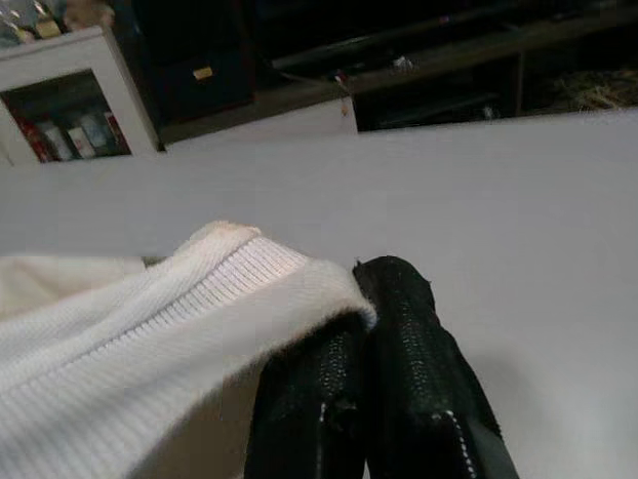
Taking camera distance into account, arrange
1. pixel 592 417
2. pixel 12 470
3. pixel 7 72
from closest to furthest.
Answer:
pixel 12 470
pixel 592 417
pixel 7 72

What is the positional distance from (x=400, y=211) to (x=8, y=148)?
1183mm

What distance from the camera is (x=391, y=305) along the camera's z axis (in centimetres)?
7.1

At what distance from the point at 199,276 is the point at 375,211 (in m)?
0.242

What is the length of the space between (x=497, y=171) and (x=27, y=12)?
132.5 centimetres

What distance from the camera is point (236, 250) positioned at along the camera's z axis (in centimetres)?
8.4

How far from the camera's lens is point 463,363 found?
0.064m

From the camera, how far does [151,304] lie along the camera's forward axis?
0.079 metres

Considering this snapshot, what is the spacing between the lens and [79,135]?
115.0cm

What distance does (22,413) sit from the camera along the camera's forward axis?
0.067 m

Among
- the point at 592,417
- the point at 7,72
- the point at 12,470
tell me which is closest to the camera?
the point at 12,470

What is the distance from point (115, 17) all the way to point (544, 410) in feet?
4.166

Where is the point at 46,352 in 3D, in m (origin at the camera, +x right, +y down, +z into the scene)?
(-0.053, 0.022, 0.079)

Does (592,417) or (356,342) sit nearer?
(356,342)

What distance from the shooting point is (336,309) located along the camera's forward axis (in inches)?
2.63

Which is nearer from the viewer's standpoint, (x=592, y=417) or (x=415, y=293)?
(x=415, y=293)

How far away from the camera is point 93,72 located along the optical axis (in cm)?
101.6

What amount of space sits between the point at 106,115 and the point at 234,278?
127.0 cm

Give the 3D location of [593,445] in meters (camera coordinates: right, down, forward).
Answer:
(0.097, 0.073, 0.144)

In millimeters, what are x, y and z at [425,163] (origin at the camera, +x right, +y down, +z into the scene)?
(94, -68, 364)

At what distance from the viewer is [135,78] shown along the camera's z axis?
3.562 feet
